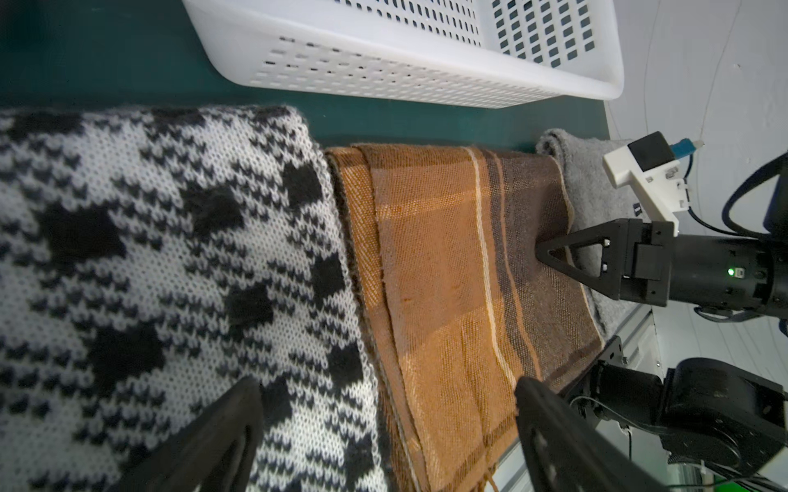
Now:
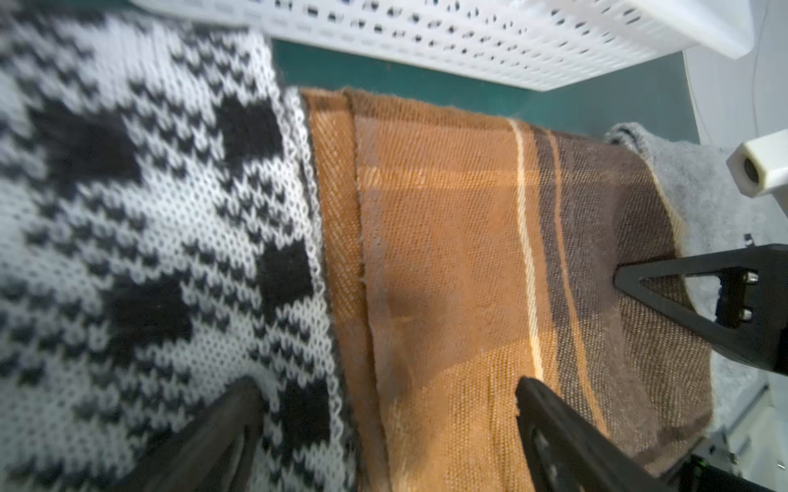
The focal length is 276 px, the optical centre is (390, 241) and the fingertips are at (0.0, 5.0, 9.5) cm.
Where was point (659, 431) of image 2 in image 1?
[571, 354]
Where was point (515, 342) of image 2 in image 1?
[477, 308]
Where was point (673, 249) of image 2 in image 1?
[567, 227]
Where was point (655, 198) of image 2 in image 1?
[560, 194]
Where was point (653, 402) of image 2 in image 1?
[567, 336]
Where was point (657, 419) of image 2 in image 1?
[570, 346]
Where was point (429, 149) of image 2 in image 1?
[419, 184]
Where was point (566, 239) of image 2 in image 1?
[508, 233]
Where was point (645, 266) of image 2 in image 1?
[549, 243]
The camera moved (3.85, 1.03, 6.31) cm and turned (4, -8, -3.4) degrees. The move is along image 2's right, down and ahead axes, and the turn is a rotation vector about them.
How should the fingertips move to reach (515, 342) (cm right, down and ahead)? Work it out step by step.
Same point in image 1: (477, 308)
Lens distortion: small
With the camera's turn undone = (477, 308) rotated by (-4, 8, 3.4) degrees = (519, 340)
Shift in x = 519 - 515 = 4 px, too small to triangulate
Depth by eye ≈ 15.1 cm
Right of the camera ≈ 6.8 cm
Down from the camera ≈ 5.2 cm
From the fingertips = (right, down, depth) - fingertips = (6.8, 5.2, 15.1) - (0.0, 5.0, 9.5) = (6.8, 0.2, 5.6) cm
Between the fingers? no
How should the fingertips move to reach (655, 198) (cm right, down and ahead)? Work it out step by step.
Same point in image 1: (560, 194)
Lens distortion: small, but non-square pixels can throw off triangulation
Depth by eye ≈ 20.9 cm
Right of the camera ≈ 20.1 cm
Down from the camera ≈ -3.1 cm
From the fingertips = (right, down, depth) - fingertips = (20.1, -3.1, 20.9) - (0.0, 5.0, 9.5) = (20.1, -8.1, 11.4) cm
Between the fingers? no
